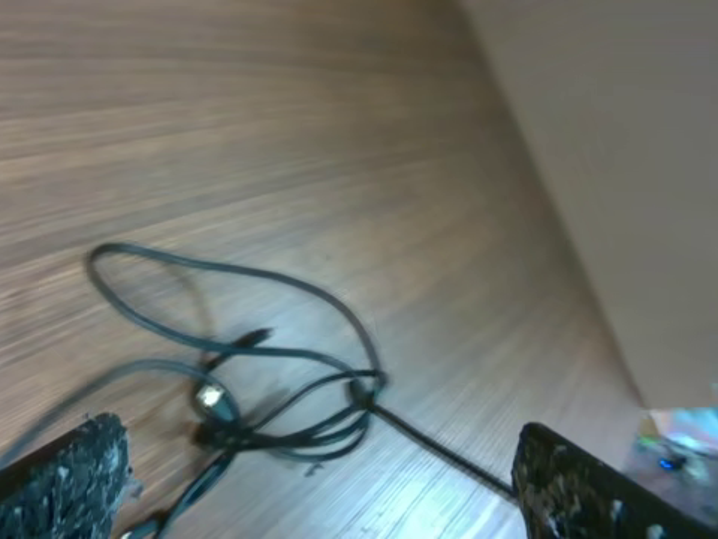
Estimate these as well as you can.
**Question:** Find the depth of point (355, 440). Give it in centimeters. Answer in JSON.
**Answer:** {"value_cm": 41.4}

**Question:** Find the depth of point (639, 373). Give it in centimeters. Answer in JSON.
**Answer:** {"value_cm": 86.9}

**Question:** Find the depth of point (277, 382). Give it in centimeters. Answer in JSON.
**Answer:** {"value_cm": 37.8}

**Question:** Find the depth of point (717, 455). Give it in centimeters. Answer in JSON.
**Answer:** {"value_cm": 216.4}

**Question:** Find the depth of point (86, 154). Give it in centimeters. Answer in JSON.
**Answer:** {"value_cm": 32.3}

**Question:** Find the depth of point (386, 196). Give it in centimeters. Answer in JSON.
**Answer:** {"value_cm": 54.2}

